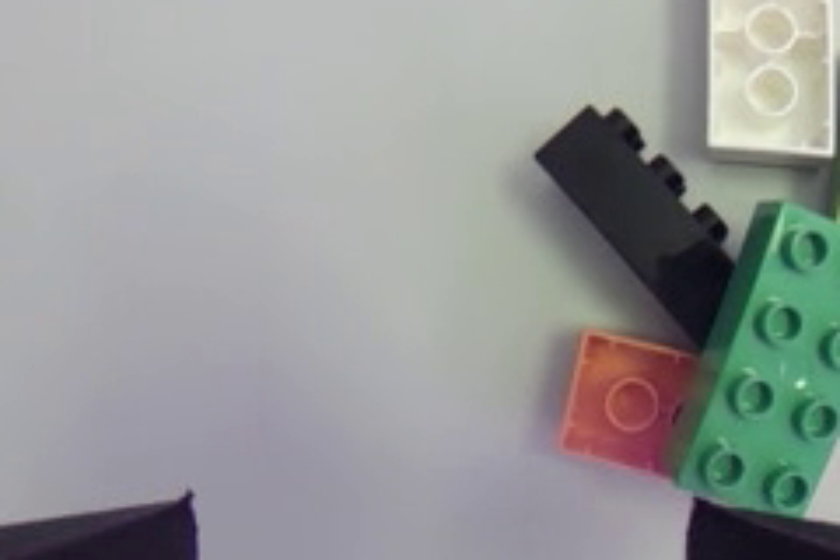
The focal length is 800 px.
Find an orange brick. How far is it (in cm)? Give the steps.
Position in the image: (628, 400)
Endpoints: (610, 462), (638, 339)
Apparent span = √((638 − 610)² + (462 − 339)²) = 126 px
True span ≈ 3.1 cm
Distance = focal length × true span / apparent span = 800 × 3.1 / 126 = 19.7 cm
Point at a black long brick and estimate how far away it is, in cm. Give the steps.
Position in the image: (638, 218)
Endpoints: (613, 249), (685, 188)
Apparent span = √((685 − 613)² + (249 − 188)²) = 94 px
True span ≈ 2.2 cm
Distance = focal length × true span / apparent span = 800 × 2.2 / 94 = 18.7 cm
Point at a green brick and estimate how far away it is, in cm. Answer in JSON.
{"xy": [796, 355], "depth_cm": 15.3}
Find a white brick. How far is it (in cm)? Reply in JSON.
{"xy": [771, 33], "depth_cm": 17.7}
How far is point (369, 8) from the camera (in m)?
0.23
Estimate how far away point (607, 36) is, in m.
0.21
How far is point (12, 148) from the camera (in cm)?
28.6
